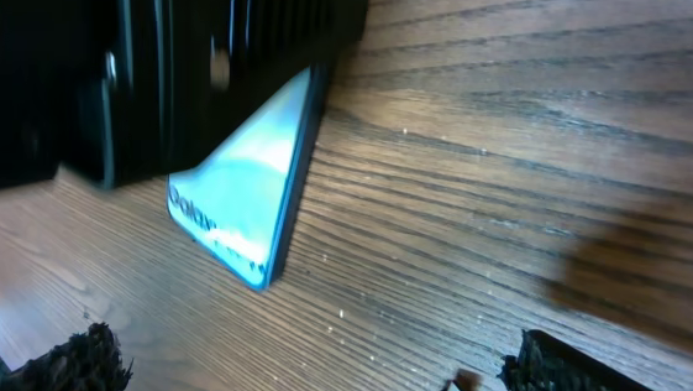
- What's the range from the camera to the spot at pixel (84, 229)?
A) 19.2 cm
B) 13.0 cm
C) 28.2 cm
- C)
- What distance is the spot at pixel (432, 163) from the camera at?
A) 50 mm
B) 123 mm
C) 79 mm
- B)
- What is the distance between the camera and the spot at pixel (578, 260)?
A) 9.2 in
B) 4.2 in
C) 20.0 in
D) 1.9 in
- B)
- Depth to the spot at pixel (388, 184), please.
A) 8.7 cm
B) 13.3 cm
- B)
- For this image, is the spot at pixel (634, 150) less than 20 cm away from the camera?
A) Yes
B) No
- A)
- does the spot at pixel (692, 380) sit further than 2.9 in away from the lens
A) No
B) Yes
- B)
